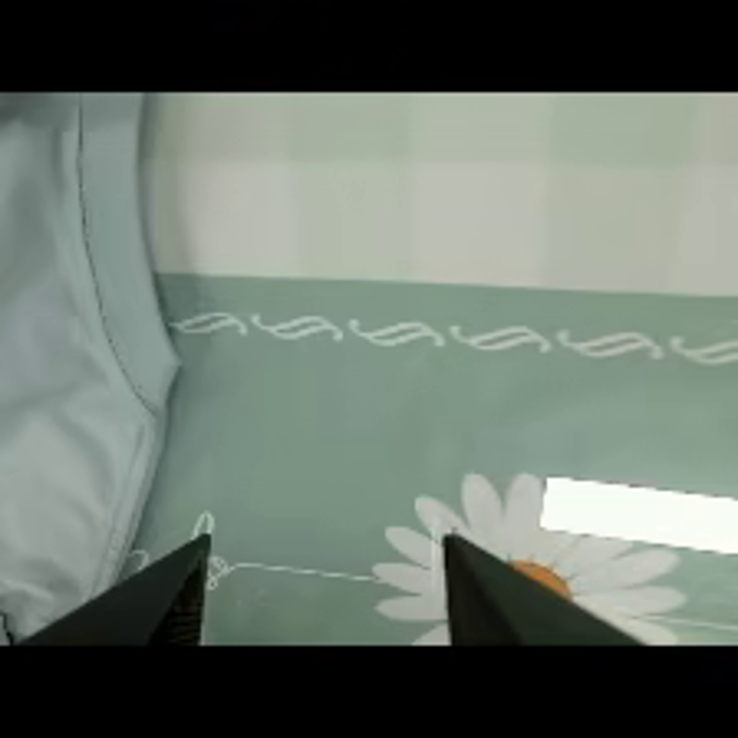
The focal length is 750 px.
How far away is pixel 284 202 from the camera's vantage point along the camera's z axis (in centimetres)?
25.0

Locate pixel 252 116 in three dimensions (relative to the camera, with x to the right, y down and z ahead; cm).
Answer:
(-2.2, -9.4, 24.0)

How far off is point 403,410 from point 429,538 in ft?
0.192

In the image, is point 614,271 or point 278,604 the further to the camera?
point 278,604

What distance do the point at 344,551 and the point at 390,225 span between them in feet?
0.451

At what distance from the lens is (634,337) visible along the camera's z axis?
0.246 meters

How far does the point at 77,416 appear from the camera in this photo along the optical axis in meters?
0.310

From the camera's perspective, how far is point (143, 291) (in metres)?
0.276

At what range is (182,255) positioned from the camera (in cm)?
26.6

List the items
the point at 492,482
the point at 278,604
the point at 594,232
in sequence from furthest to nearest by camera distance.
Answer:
the point at 278,604 → the point at 492,482 → the point at 594,232

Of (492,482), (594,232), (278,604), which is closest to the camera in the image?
(594,232)

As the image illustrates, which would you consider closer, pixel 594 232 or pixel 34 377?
pixel 594 232

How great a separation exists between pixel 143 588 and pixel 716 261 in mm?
192

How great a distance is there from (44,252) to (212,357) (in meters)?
0.072

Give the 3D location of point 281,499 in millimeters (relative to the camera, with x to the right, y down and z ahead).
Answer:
(-16, 35, 308)

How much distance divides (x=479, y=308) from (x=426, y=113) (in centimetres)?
6.4

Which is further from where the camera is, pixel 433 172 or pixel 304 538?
pixel 304 538

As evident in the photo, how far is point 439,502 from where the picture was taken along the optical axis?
0.292 meters

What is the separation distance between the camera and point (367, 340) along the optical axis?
0.875 feet

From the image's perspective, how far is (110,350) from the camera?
291 millimetres

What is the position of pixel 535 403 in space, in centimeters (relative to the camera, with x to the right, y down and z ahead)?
(7.5, -0.3, 26.4)

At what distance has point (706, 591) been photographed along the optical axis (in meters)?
0.284

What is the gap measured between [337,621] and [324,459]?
8.5 centimetres
